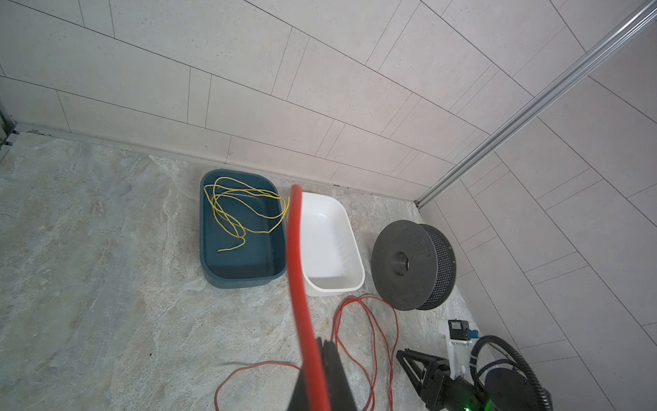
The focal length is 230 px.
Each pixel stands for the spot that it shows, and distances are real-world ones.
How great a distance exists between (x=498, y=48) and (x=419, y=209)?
57.4 cm

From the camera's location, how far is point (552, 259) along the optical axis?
0.645 meters

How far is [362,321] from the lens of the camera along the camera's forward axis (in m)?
0.539

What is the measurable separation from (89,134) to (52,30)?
0.187 meters

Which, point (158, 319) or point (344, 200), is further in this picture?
point (344, 200)

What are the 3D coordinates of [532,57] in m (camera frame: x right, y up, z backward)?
(0.540, 0.379, -0.577)

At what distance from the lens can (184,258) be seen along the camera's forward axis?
1.420 feet

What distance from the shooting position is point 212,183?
488 millimetres

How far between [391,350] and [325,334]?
0.175 m

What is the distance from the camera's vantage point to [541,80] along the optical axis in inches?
25.17

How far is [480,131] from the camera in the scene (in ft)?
2.466

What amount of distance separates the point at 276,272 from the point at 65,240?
0.345 m

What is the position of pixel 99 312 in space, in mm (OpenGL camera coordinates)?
(-323, -128, -340)

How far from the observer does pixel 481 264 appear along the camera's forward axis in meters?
0.793

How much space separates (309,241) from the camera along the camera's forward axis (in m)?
0.589

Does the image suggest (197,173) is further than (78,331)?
Yes

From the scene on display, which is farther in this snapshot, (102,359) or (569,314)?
(569,314)
